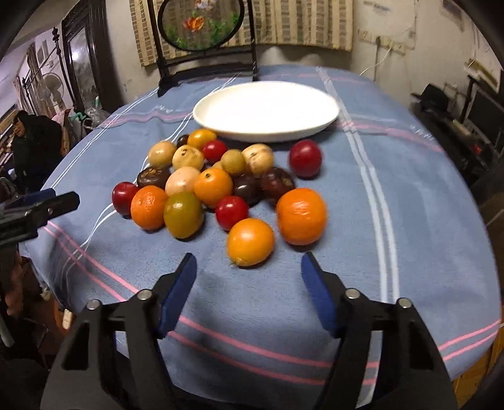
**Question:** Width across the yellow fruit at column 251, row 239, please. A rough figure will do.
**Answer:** 4 cm

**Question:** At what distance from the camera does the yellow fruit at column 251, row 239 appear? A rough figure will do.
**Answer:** 14 cm

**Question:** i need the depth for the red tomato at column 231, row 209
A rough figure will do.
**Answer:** 16 cm

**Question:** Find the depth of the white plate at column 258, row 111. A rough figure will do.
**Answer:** 33 cm

